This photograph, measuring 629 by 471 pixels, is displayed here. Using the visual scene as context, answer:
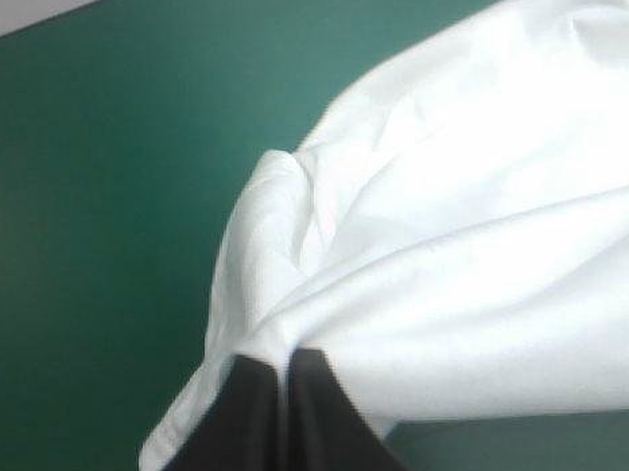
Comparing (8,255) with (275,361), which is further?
(8,255)

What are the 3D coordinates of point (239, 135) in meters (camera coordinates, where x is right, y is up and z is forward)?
(-0.047, 0.062, 0.409)

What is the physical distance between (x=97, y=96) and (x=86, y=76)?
1.8 cm

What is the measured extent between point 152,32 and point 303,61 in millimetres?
105

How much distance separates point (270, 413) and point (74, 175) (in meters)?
0.353

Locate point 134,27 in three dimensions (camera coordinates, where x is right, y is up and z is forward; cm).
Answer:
(-12.1, 14.0, 44.0)

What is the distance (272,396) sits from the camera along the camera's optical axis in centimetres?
10.0

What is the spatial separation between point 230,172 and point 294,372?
0.306m

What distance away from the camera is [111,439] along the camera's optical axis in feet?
1.188

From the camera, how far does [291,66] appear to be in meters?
0.420

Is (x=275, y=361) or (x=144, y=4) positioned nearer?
(x=275, y=361)

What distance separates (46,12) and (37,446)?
0.287 meters

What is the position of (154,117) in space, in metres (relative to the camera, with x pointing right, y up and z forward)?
(-0.102, 0.075, 0.418)

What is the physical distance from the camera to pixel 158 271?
0.388 meters

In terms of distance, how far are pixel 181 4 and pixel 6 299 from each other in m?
0.221

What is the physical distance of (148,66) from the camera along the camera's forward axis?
16.93 inches

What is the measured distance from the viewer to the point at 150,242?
39.3 cm

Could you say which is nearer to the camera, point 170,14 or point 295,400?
point 295,400

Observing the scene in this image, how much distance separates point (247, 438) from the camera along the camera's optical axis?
0.282ft

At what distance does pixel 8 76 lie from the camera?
1.437ft

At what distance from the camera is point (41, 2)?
0.454 meters
